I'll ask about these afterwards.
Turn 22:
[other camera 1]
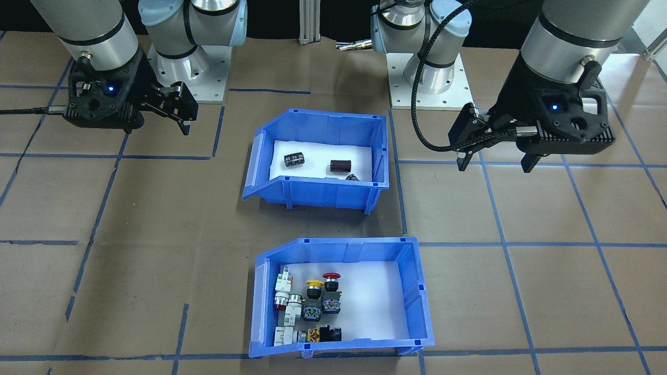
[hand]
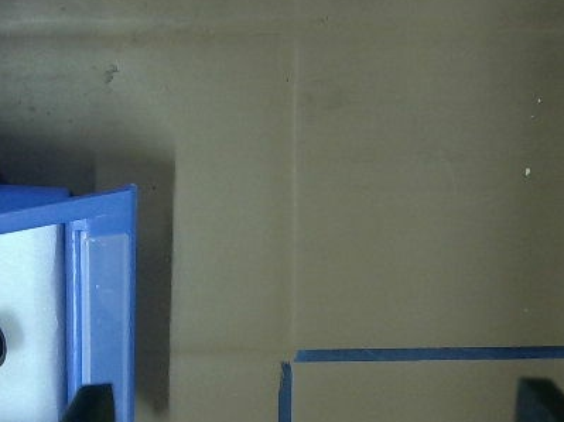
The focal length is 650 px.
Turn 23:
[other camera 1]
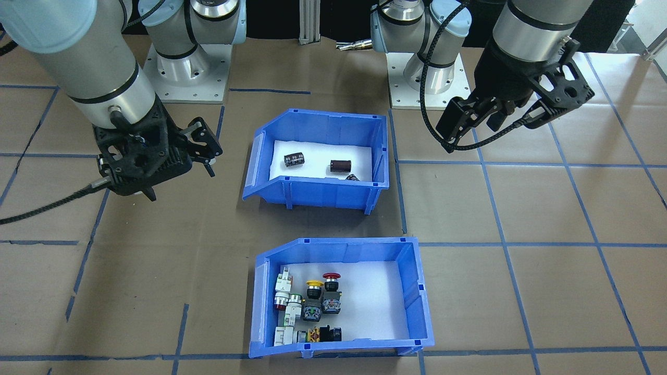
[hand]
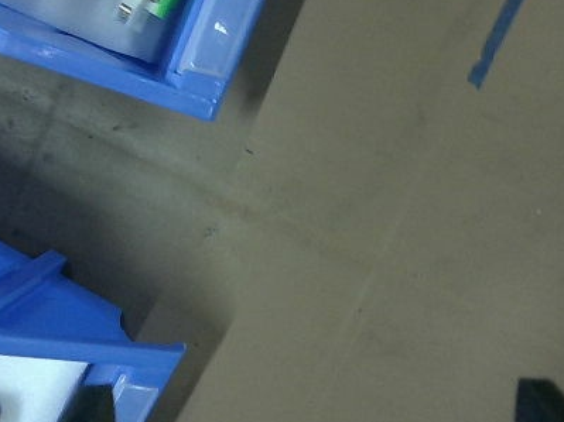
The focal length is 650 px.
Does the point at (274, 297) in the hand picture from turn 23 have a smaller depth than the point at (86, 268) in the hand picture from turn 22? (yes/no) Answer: no
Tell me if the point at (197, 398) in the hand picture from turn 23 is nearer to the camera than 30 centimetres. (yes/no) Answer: no
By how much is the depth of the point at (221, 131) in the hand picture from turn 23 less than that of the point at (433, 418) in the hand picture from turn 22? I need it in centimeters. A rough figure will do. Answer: 7 centimetres
